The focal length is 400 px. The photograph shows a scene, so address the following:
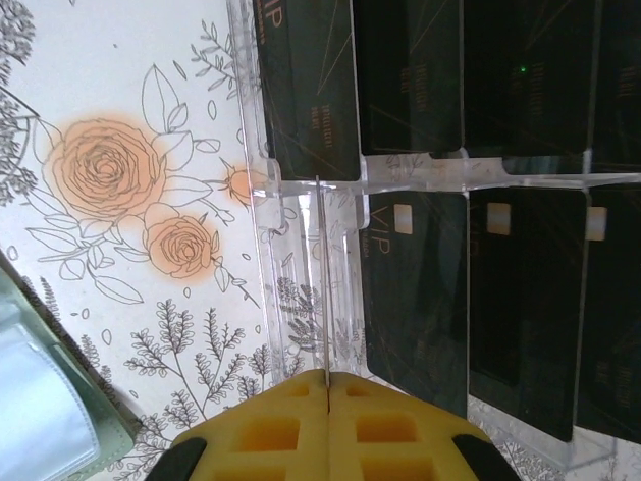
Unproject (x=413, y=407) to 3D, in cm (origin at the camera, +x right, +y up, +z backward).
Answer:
(1.7, -3.1, -7.3)

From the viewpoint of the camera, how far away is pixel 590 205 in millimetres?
123

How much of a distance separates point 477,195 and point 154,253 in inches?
5.12

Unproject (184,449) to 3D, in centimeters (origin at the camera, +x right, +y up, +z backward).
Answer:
(-2.1, -3.2, -6.1)

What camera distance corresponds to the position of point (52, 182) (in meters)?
0.15

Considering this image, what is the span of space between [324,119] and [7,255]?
12.9 centimetres

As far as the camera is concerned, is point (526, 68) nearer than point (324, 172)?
Yes

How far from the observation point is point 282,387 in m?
0.08

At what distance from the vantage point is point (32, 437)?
0.526 ft

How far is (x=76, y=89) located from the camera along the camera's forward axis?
147 millimetres

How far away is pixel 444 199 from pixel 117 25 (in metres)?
0.14

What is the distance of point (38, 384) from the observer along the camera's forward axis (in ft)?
0.52

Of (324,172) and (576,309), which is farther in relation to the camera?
(324,172)

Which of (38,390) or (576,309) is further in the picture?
(38,390)

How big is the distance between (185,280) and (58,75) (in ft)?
0.30

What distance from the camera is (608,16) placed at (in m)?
0.10

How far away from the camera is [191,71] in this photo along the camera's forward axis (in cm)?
16.0
